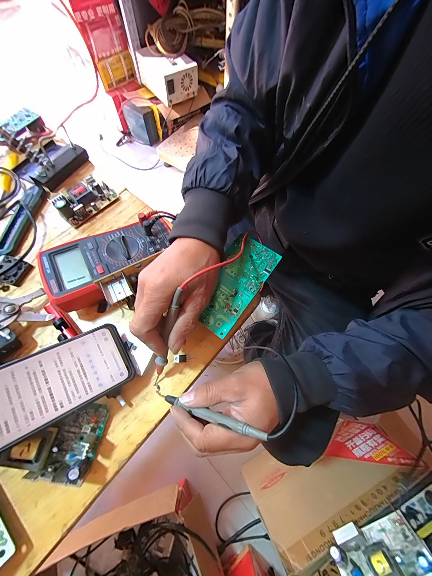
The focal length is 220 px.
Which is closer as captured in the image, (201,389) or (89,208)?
(201,389)

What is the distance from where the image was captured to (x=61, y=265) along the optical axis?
11.86 inches

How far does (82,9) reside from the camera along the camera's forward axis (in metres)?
0.923

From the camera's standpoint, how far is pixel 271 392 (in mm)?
232

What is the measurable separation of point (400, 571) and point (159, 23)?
183.6 centimetres

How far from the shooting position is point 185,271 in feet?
0.725

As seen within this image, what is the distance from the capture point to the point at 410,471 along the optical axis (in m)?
0.396

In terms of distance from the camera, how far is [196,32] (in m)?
1.090

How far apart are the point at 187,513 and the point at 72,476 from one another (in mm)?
456

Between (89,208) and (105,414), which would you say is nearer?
(105,414)

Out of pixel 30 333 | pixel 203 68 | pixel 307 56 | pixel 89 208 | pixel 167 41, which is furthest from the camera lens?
pixel 203 68

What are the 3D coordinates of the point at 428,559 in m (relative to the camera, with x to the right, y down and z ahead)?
(0.285, 0.365, 0.295)

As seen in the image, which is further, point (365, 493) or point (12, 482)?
point (365, 493)

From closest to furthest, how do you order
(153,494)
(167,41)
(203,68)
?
(153,494), (167,41), (203,68)

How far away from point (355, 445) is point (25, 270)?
70.8cm

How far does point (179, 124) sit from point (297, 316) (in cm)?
134.3

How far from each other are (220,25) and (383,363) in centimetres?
166.2

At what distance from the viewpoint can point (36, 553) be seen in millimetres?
217

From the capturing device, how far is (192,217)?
258 millimetres

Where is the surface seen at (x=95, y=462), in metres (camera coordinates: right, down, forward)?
(-0.137, 0.198, 0.249)

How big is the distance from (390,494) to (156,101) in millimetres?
1662

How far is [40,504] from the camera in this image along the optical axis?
0.233m

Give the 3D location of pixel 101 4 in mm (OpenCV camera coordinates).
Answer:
(-499, -1230, 955)
